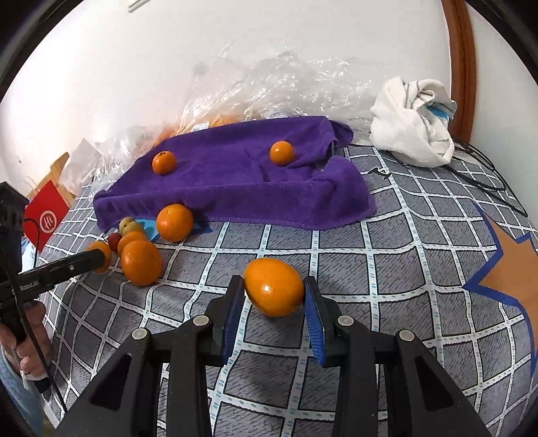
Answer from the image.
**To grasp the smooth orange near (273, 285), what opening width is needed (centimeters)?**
3.1 centimeters

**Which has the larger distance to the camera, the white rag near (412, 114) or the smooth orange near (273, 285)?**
I think the white rag.

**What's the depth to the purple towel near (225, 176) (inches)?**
Maybe 10.1 inches.

